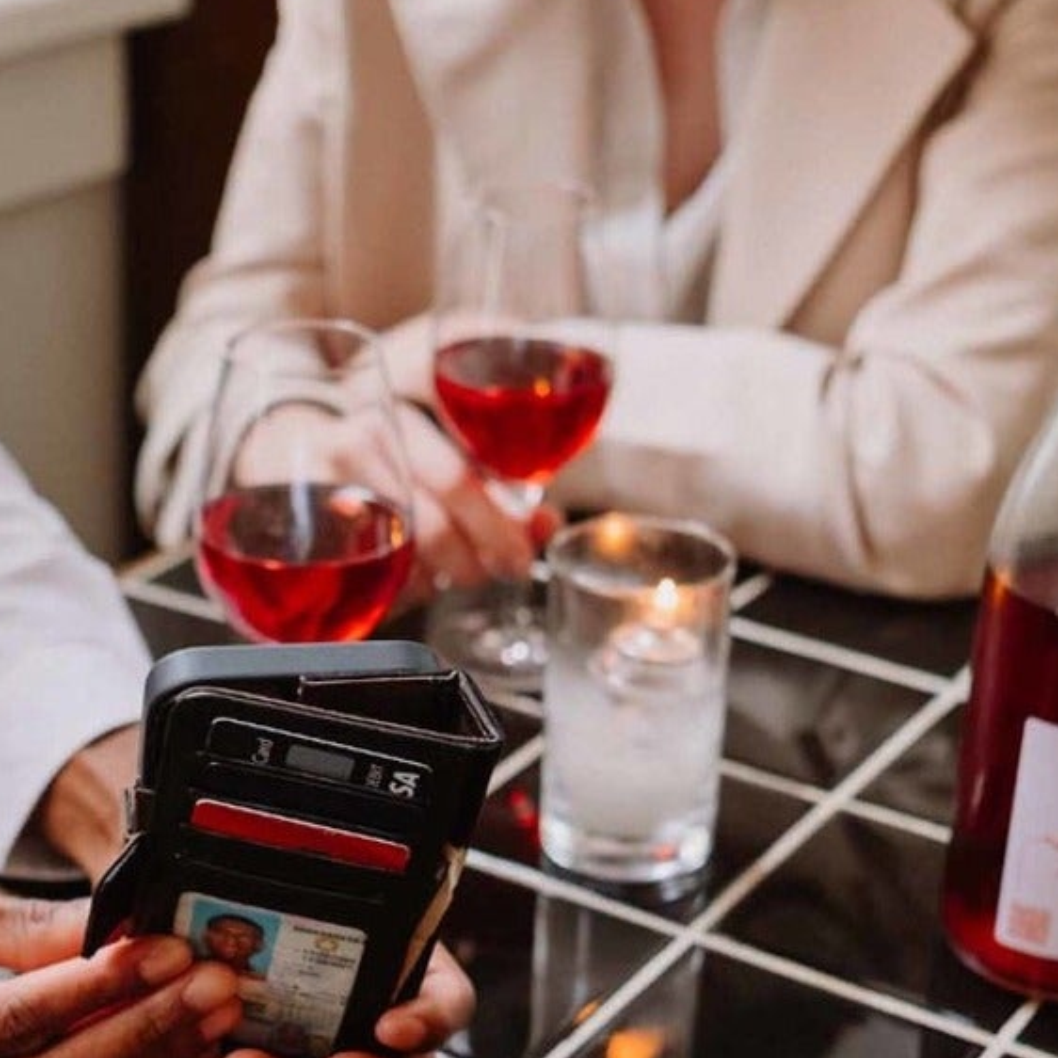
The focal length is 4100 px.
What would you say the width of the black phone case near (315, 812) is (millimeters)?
99
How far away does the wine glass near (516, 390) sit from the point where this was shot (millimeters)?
1567
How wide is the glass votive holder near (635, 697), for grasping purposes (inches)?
2.4
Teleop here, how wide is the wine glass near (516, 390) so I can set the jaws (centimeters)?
6.7
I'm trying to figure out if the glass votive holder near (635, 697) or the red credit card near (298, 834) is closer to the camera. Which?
red credit card
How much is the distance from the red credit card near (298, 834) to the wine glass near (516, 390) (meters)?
0.389
